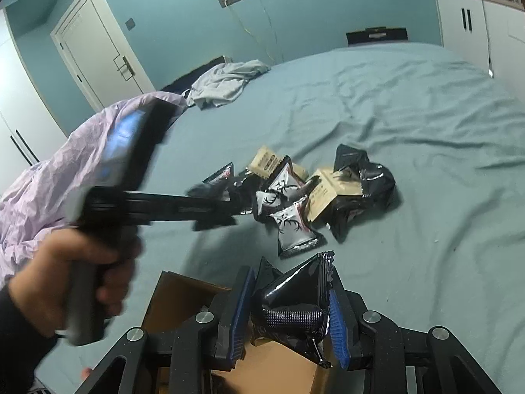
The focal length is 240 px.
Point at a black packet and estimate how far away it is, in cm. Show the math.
Pixel: (296, 236)
Edge pixels: (285, 206), (303, 251)
Apparent size = sqrt((303 - 285)^2 + (251 - 206)^2) = 48 px
True size ≈ 5.7 cm
Depth = focal length * true size / apparent size = 240 * 5.7 / 48 = 28.5 cm
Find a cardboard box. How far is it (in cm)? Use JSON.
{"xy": [279, 386], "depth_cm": 18.5}
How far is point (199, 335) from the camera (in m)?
0.064
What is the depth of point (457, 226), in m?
0.217
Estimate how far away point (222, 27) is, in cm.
133.0
